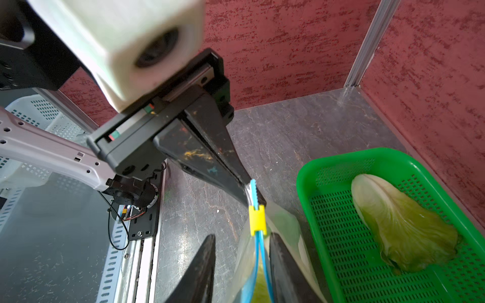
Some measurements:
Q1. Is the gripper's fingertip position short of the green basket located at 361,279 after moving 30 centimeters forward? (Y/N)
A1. N

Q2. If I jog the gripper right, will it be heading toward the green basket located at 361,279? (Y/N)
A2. Y

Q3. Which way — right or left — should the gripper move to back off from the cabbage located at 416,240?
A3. left

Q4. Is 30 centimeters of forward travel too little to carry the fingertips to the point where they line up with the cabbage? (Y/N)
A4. N

